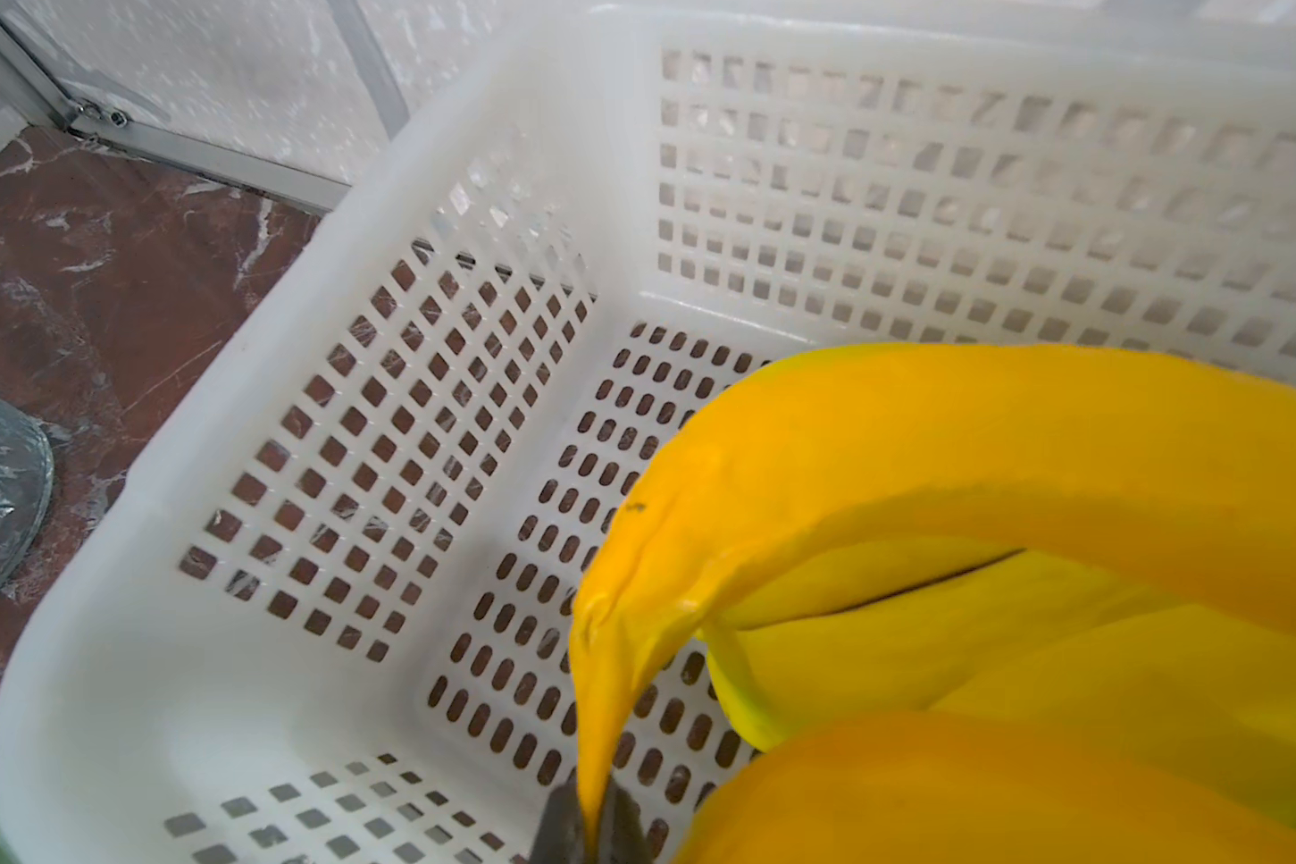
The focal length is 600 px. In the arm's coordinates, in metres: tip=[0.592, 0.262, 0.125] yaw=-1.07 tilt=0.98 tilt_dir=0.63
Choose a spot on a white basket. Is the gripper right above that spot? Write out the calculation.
White basket: pixel (397, 223)
Where the gripper would land: (654, 820)
Error right in the image ≈ -0.058 m
Error up in the image ≈ 0.140 m
Image right, in the arm's axes = (cos(yaw), sin(yaw)) = (cos(-1.07), sin(-1.07)) = (0.480, -0.877)
Image up, in the arm's axes = (-sin(yaw), cos(yaw)) = (0.877, 0.480)
Move = error right × image right + error up × image up = -0.058 × (0.480, -0.877) + 0.140 × (0.877, 0.480) = (0.095, 0.118) m
Goal = tip + move = (0.592, 0.262) + (0.095, 0.118) = (0.687, 0.380) m
Length of the move = √(0.095² + 0.118²) = 0.151 m
Lined up (within 0.02 m)? 0.151 ≥ 0.02, so no
